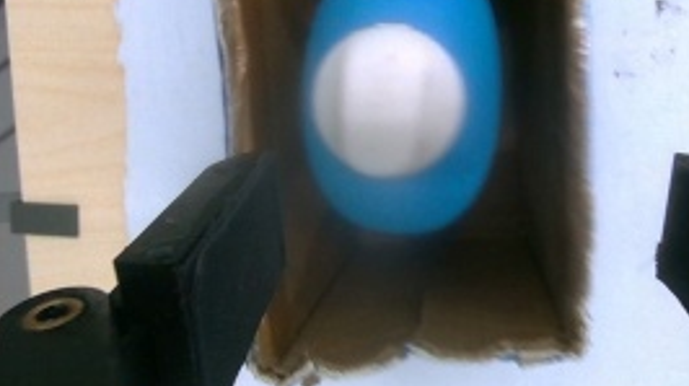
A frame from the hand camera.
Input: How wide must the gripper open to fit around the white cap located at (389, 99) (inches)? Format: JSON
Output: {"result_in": 1.3}
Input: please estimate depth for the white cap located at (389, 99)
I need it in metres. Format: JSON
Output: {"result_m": 0.117}
